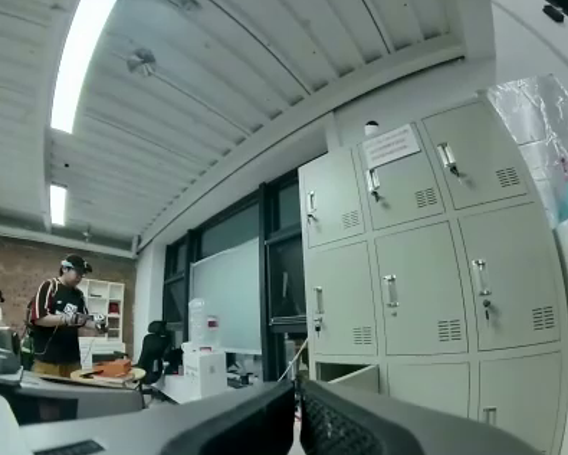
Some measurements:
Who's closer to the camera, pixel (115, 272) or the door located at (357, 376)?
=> door located at (357, 376)
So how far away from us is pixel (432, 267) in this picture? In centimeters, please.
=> 59.3
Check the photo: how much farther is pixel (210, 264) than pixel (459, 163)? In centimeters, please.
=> 225.7
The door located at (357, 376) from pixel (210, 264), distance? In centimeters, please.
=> 266.8
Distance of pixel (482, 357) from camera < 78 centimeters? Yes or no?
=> Yes.
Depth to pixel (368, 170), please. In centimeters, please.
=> 85.8
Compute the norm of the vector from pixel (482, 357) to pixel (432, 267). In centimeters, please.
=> 31.6
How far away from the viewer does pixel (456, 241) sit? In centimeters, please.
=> 56.8
